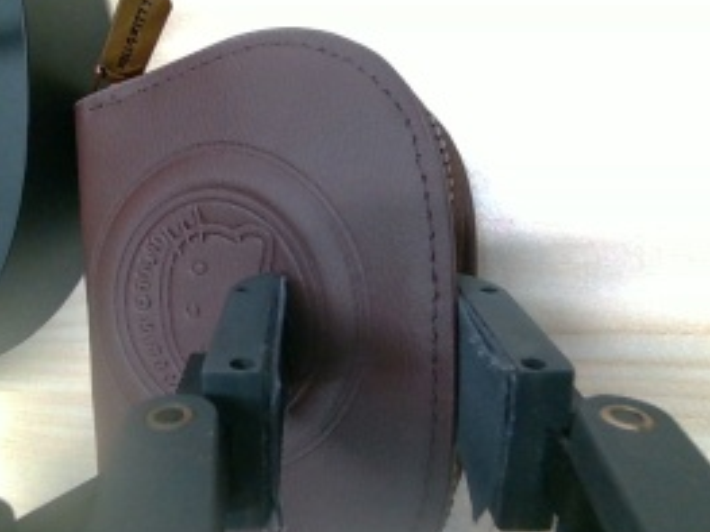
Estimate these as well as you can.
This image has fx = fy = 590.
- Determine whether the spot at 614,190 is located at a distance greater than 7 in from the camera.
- No
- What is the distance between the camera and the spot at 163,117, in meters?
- 0.098 m
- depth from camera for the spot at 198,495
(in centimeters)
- 5.4 cm
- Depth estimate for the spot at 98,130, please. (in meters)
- 0.123 m
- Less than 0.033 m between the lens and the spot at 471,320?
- No
